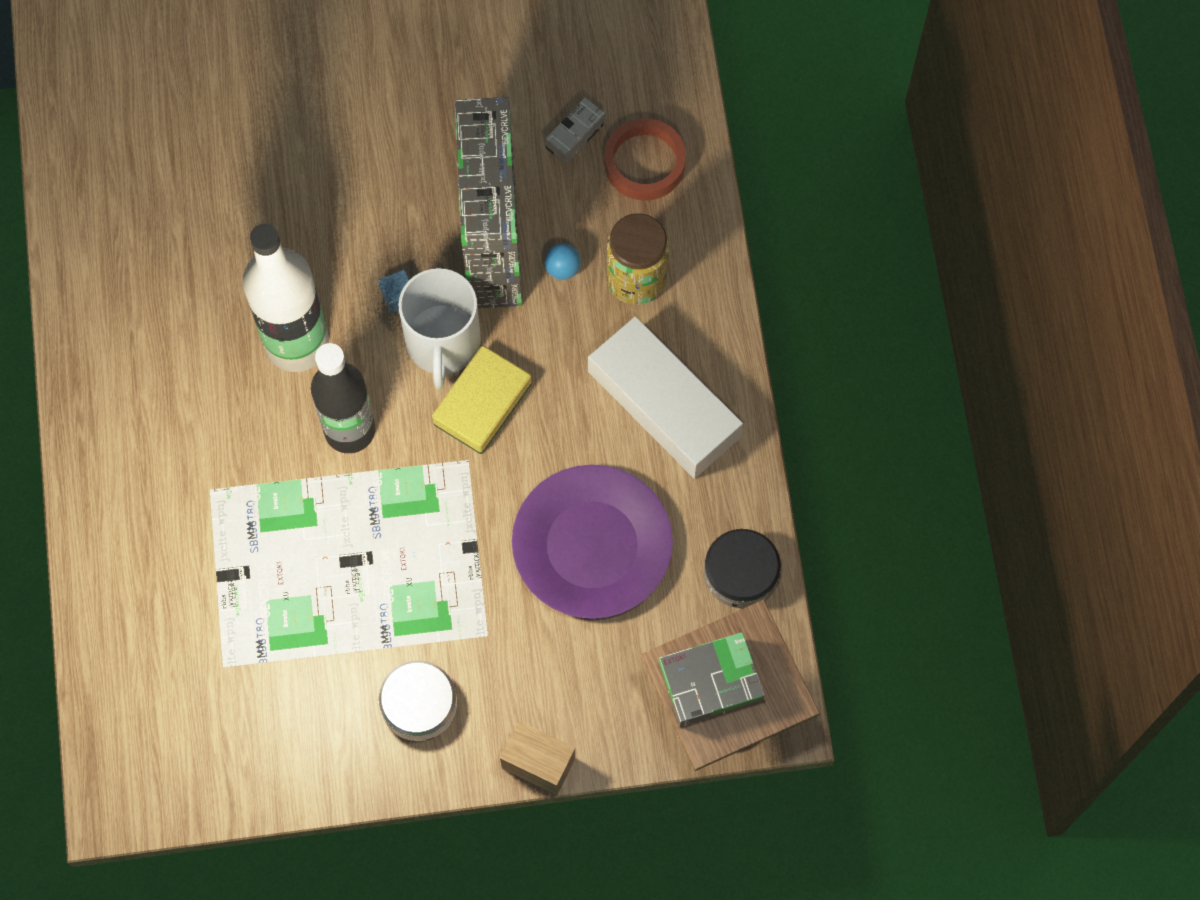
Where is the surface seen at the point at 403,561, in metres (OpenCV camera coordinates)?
(-0.222, 0.126, 2.852)

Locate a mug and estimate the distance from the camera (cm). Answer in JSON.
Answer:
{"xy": [440, 322], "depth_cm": 294.3}

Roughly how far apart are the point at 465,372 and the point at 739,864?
895 mm

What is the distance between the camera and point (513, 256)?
281.6 centimetres

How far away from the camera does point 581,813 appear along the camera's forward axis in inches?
134.97

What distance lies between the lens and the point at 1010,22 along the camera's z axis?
3023 mm

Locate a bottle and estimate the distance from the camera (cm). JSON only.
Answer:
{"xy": [342, 402], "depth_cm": 275.2}

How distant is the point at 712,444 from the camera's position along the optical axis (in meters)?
2.845

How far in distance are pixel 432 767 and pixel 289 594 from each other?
0.258 m

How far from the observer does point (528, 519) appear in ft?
9.361

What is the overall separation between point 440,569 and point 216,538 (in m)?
0.258

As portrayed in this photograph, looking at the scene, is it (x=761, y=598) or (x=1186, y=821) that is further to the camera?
(x=1186, y=821)

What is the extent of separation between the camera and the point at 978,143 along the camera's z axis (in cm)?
329.3

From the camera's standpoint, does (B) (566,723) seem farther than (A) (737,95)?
No

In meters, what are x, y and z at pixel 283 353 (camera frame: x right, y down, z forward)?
(-0.361, -0.110, 2.872)

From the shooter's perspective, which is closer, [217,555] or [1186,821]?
[217,555]

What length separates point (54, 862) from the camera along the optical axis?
3406 mm

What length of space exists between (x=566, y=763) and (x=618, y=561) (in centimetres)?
25.4

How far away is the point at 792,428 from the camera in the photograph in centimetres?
361.0
